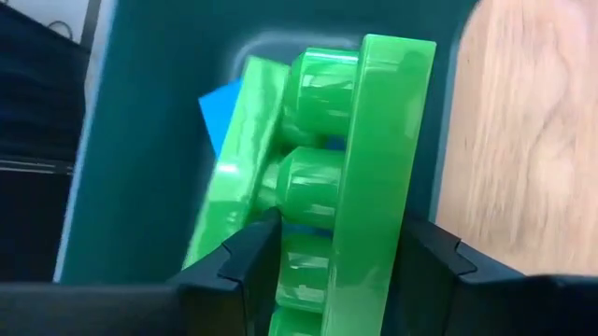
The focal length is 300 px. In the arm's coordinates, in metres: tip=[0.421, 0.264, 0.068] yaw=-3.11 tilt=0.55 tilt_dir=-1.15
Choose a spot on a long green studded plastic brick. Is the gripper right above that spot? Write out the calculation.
Long green studded plastic brick: at (368, 177)
Going straight down, the gripper lands at: (329, 224)
Error right in the image ≈ 0.015 m
Error up in the image ≈ 0.014 m
Image right, in the arm's axes = (cos(yaw), sin(yaw)) = (cos(-3.11), sin(-3.11)) = (-1.000, -0.032)
Image up, in the arm's axes = (-sin(yaw), cos(yaw)) = (0.032, -1.000)
Move = error right * image right + error up * image up = 0.015 * (-1.000, -0.032) + 0.014 * (0.032, -1.000) = (-0.015, -0.014) m
Goal = tip + move = (0.421, 0.264) + (-0.015, -0.014) = (0.406, 0.250) m
Length of the move = sqrt((-0.015)^2 + (-0.014)^2) = 0.021 m
Lined up (within 0.02 m)? 0.021 >= 0.02, so no
